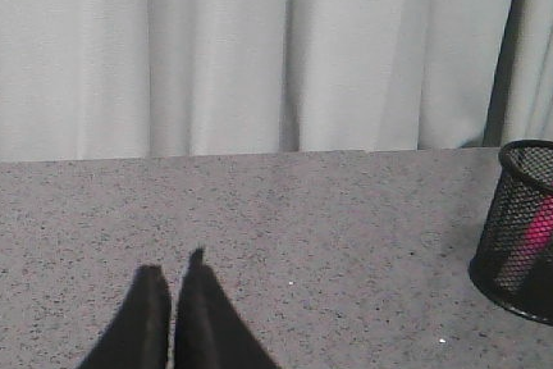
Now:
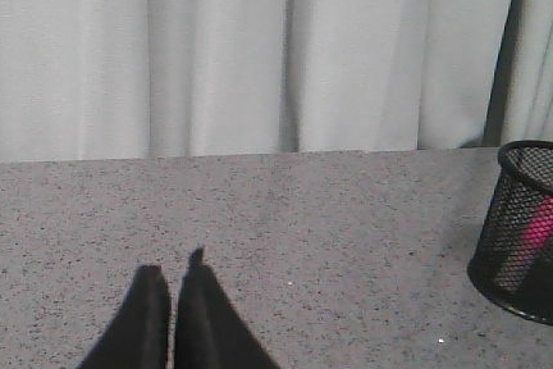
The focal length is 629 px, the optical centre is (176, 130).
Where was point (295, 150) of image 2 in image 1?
[295, 150]
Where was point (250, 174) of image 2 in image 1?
[250, 174]
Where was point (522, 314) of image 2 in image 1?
[524, 314]
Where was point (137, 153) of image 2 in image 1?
[138, 152]
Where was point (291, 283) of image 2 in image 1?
[291, 283]
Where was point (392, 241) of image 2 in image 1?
[393, 241]
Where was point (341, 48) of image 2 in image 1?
[341, 47]
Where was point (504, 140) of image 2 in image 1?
[505, 140]
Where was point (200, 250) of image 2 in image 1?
[200, 250]
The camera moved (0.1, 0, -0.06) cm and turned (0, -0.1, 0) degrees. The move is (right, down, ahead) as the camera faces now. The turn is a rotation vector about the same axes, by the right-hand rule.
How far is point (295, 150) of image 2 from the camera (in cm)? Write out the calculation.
Match in image 1: (295, 150)
Lens distortion: small
Without the rotation = (295, 150) rotated by (0, 0.1, 0) degrees = (296, 150)
Parallax in x = 296 - 295 = 1 px, too small to triangulate
Depth by eye ~ 65.5 cm
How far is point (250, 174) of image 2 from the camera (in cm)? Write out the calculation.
Match in image 1: (250, 174)
Lens distortion: small
Without the rotation = (250, 174) rotated by (0, 0.1, 0) degrees = (251, 174)
Parallax in x = 251 - 250 = 1 px, too small to triangulate
Depth by eye ~ 58.6 cm
